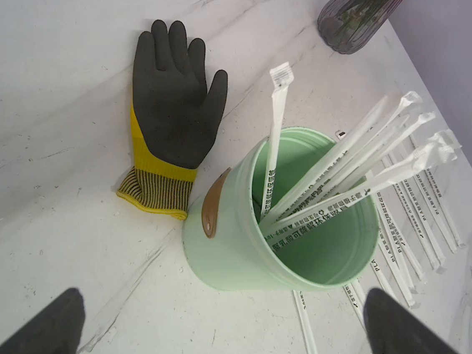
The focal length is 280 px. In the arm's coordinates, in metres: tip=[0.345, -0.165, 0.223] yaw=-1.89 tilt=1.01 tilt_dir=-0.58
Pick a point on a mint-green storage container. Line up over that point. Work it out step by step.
Mint-green storage container: pixel (232, 259)
Going straight down, the gripper lands at: (143, 306)
Offset right in the image ≈ 0.048 m
Offset up in the image ≈ 0.028 m
Image right, in the arm's axes = (cos(yaw), sin(yaw)) = (cos(-1.89), sin(-1.89)) = (-0.314, -0.949)
Image up, in the arm's axes = (-sin(yaw), cos(yaw)) = (0.949, -0.314)
Move = offset right * image right + offset up * image up = 0.048 * (-0.314, -0.949) + 0.028 * (0.949, -0.314) = (0.011, -0.054) m
Target = tip + move = (0.345, -0.165) + (0.011, -0.054) = (0.356, -0.219) m
Length of the move = sqrt(0.011^2 + (-0.054)^2) = 0.055 m
Lined up before the move (within 0.02 m)? 0.055 >= 0.02, so no
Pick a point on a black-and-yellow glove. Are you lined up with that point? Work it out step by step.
Black-and-yellow glove: pixel (176, 112)
Going straight down, the gripper lands at: (143, 306)
Offset right in the image ≈ 0.010 m
Offset up in the image ≈ 0.189 m
Image right, in the arm's axes = (cos(yaw), sin(yaw)) = (cos(-1.89), sin(-1.89)) = (-0.314, -0.949)
Image up, in the arm's axes = (-sin(yaw), cos(yaw)) = (0.949, -0.314)
Move = offset right * image right + offset up * image up = 0.010 * (-0.314, -0.949) + 0.189 * (0.949, -0.314) = (0.176, -0.069) m
Target = tip + move = (0.345, -0.165) + (0.176, -0.069) = (0.521, -0.234) m
Length of the move = sqrt(0.176^2 + (-0.069)^2) = 0.189 m
Lined up (within 0.02 m)? 0.189 >= 0.02, so no
